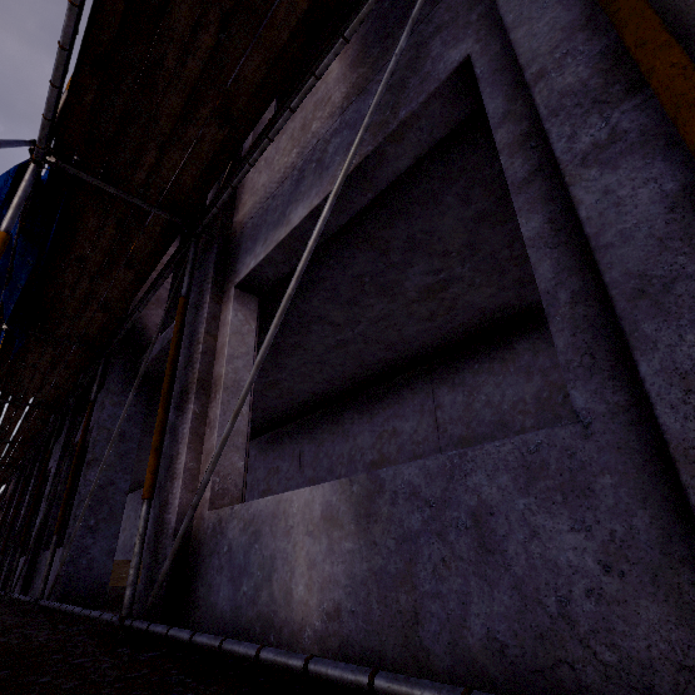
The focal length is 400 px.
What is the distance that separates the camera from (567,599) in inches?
46.7

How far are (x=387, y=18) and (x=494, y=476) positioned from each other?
12.0ft

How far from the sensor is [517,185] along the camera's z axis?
5.87ft

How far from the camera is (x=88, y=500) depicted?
538 centimetres

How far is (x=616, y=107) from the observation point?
4.49 ft

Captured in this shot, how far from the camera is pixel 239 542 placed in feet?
8.94

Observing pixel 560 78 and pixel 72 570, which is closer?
pixel 560 78

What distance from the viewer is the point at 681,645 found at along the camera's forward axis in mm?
969

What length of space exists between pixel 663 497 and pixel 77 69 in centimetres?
460

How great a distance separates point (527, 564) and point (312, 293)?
4.29m

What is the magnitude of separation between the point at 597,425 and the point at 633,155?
88 centimetres

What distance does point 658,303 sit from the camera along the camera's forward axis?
1098 mm

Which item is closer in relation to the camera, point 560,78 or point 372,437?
point 560,78

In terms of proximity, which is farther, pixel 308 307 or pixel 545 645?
pixel 308 307

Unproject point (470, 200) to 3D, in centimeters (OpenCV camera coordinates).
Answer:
(121, -143, 391)

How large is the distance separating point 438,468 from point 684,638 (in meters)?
0.88

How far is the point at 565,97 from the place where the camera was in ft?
5.07

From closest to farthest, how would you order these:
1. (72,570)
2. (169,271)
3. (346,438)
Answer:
(169,271) < (72,570) < (346,438)

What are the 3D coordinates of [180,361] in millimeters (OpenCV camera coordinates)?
(-1788, 154, 4405)

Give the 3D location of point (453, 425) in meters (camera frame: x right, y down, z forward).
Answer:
(1.73, 1.26, 6.40)

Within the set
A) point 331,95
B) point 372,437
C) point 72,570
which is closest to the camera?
point 331,95

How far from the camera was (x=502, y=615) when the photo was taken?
4.32 feet

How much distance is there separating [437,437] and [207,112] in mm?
5381
